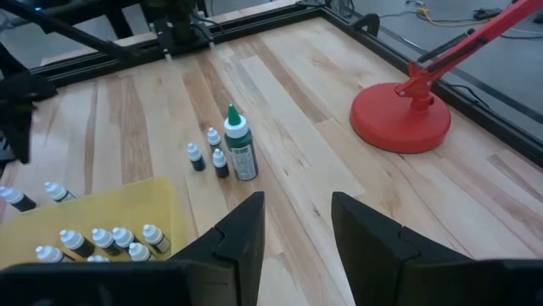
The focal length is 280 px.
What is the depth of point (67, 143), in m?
0.48
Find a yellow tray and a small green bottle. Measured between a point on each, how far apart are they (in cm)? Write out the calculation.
Yellow tray: pixel (138, 205), depth ~ 33.6 cm
Small green bottle: pixel (238, 135), depth ~ 33.3 cm
Difference across the image ~ 15.0 cm
Depth difference = 33.6 - 33.3 = 0.3 cm
Total distance = sqrt(difference across the image**2 + depth difference**2) = sqrt(15.0**2 + 0.3**2) = 15.0 cm
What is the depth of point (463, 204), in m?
0.34
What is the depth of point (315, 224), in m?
0.34
